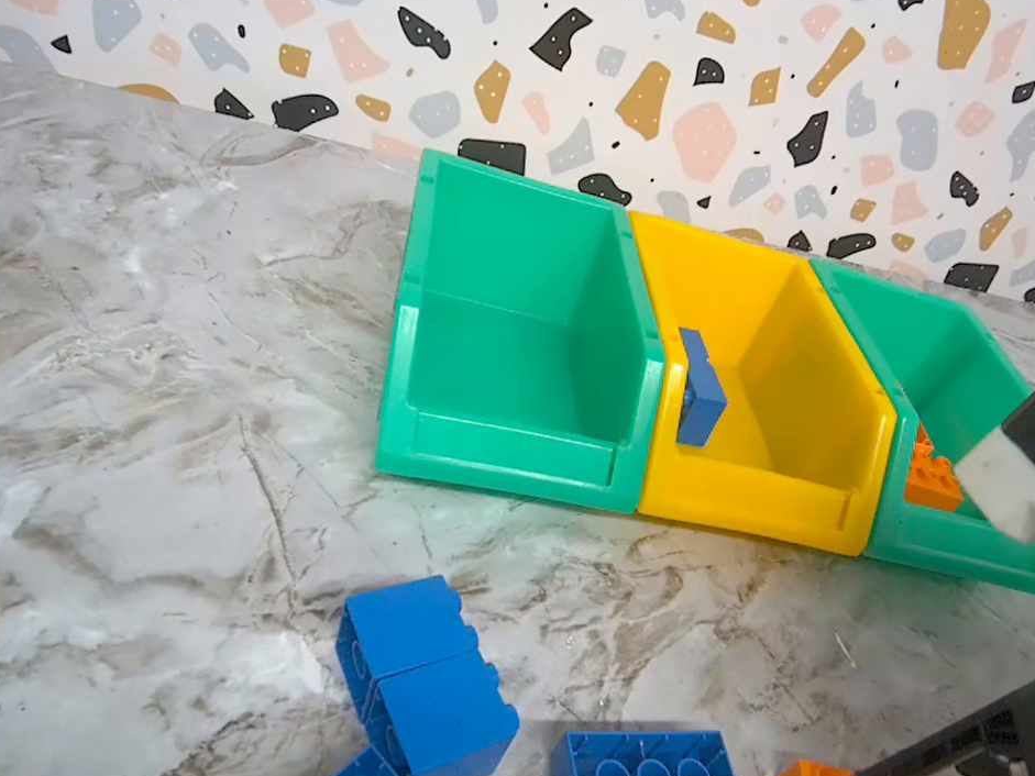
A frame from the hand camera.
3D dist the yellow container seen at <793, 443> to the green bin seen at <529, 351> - 16 cm
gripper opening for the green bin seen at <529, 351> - 12 cm
